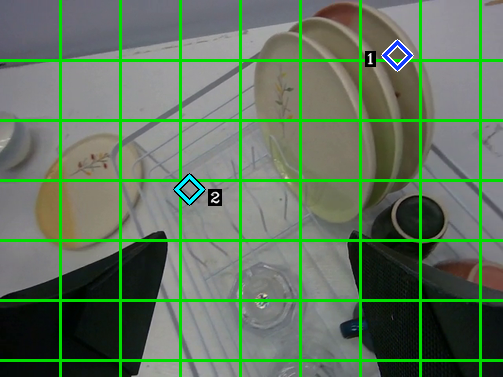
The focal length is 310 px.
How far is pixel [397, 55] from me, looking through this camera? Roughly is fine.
0.25 meters.
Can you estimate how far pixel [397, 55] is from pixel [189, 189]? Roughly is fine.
0.33 meters.
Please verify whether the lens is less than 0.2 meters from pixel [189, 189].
No.
